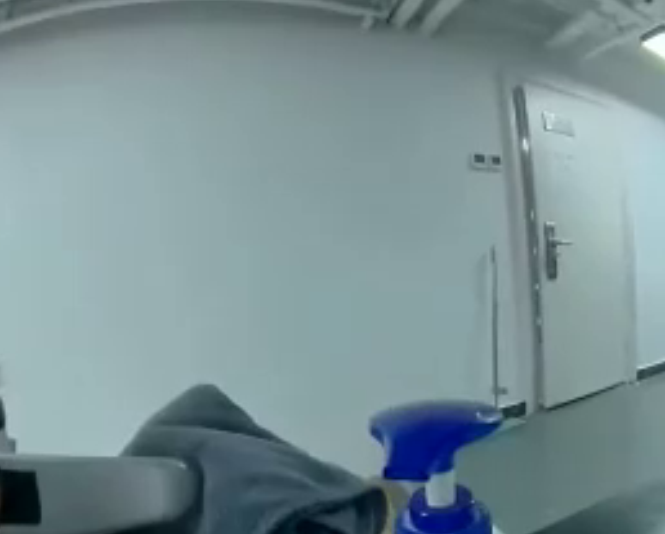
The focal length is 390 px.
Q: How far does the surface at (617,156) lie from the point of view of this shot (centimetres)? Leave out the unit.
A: 232
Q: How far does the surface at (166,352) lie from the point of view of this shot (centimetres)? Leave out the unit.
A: 162
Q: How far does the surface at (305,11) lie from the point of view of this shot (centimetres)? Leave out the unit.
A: 195
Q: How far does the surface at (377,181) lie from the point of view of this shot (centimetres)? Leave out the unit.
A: 191
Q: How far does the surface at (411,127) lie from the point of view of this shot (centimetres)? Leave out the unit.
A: 199
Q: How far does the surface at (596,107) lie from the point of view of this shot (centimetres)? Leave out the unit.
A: 233
